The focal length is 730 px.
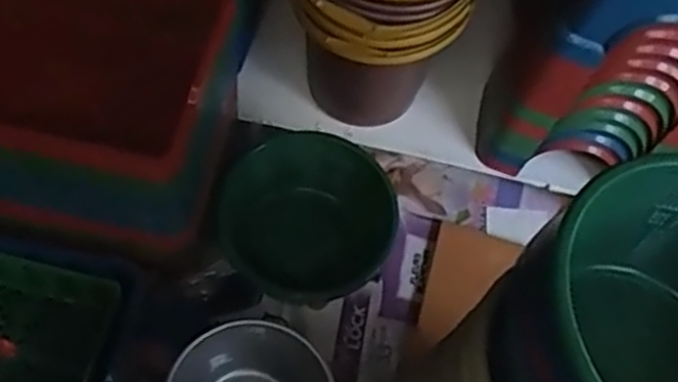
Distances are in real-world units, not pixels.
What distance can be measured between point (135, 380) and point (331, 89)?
0.528 m

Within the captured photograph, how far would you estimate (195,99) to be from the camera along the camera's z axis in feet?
2.713

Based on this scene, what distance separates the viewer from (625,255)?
0.625 m

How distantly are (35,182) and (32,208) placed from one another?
5.9 centimetres

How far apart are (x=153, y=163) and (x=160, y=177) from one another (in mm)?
21

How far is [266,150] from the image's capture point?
106.4 cm

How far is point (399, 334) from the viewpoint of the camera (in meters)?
1.121

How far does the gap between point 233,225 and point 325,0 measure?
0.347 metres

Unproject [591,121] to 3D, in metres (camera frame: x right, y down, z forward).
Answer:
(0.357, -0.098, 1.065)

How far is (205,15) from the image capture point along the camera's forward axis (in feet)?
3.043

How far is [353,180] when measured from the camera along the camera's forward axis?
1.068m

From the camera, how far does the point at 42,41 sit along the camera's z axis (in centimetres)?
88.2

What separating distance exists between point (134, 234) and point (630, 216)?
0.583 metres

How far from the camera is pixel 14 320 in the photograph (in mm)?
989

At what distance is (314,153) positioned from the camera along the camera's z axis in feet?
3.515

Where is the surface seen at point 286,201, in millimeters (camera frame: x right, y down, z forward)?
(-81, 16, 1079)

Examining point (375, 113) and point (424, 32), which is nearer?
point (424, 32)

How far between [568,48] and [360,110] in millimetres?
341

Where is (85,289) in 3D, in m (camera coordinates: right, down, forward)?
(-0.345, 0.133, 0.966)
